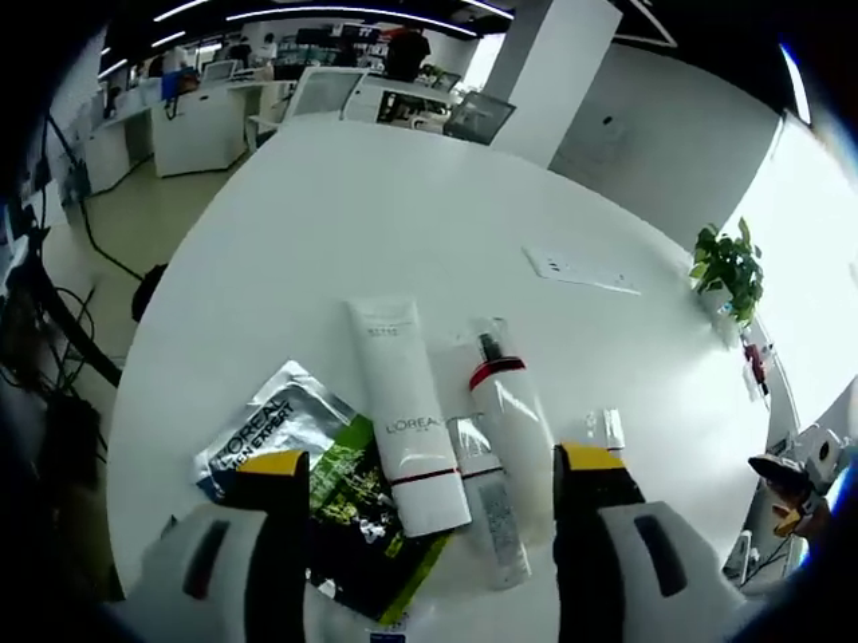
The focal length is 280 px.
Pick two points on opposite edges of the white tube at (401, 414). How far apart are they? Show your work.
Real size ≈ 4.1 cm
Edges: (374, 421), (438, 405)
Apparent size = √((438 - 374)² + (421 - 405)²) = 66 px
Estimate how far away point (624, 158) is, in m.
2.085
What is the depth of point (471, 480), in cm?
14.8
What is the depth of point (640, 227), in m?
0.890
